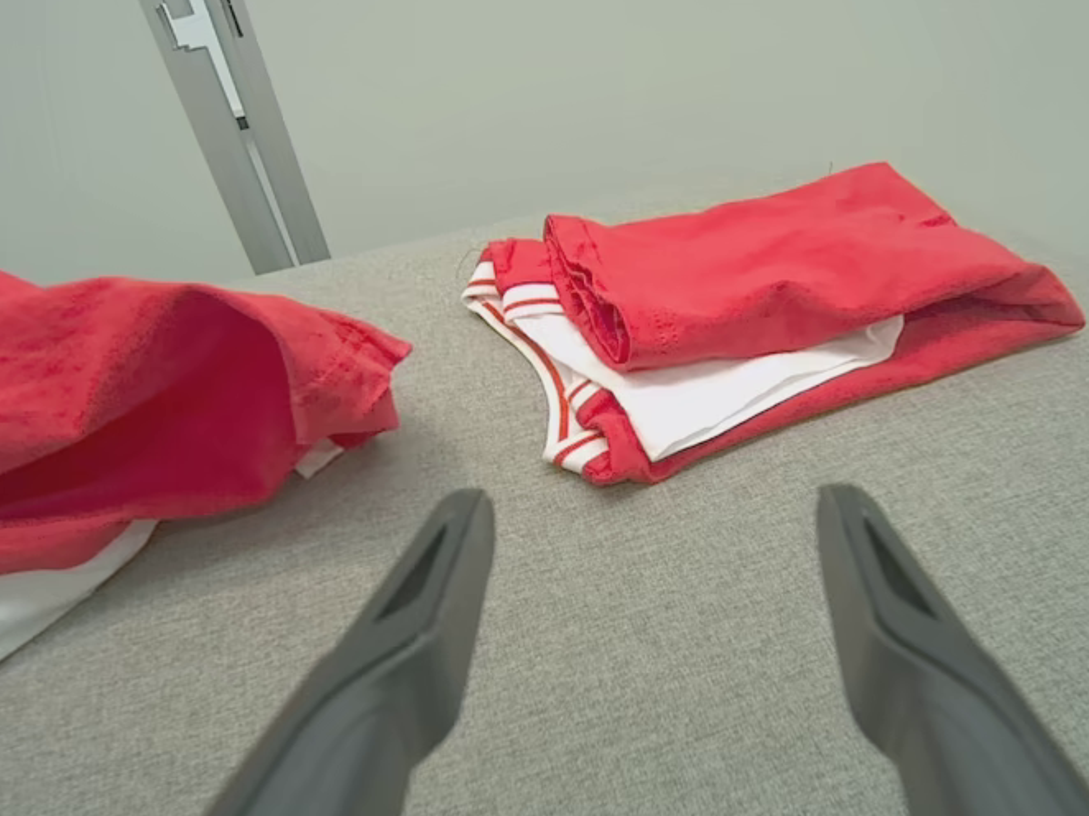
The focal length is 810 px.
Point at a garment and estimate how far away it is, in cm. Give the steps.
Position in the image: (1000, 306)
Edges: (535, 369), (1040, 268)
Size in the image = sqrt((1040 - 535)**2 + (369 - 268)**2) = 515 px
True size ~ 20.6 cm
Depth = focal length * true size / size in the image = 810 * 20.6 / 515 = 32.4 cm
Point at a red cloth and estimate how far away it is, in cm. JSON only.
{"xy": [94, 405], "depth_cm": 22.3}
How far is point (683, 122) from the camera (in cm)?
82.3
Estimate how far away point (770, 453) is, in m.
0.29
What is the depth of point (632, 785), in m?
0.21
